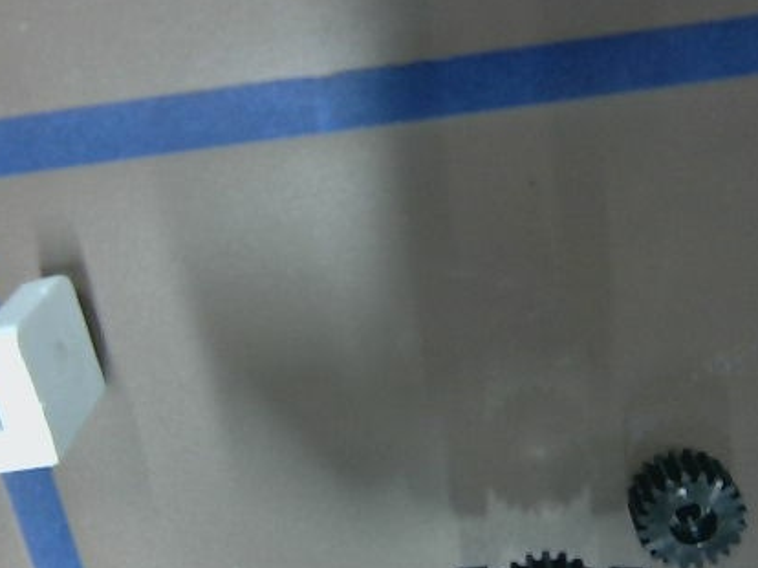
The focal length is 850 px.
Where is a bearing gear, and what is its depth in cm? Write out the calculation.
Location: (687, 510)
Edge pixels: (665, 455), (707, 559)
Size in the image = sqrt((707 - 665)^2 + (559 - 455)^2) = 112 px
Physical size ≈ 2.1 cm
Depth = focal length * physical size / size in the image = 850 * 2.1 / 112 = 15.9 cm
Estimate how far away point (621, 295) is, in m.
0.16
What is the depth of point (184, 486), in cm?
17.1
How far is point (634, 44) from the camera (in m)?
0.15
